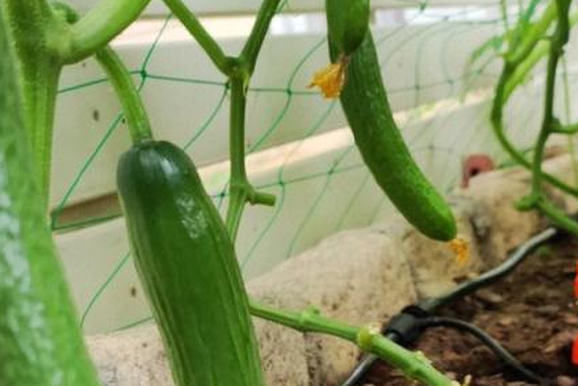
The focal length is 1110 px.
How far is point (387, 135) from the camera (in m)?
0.364
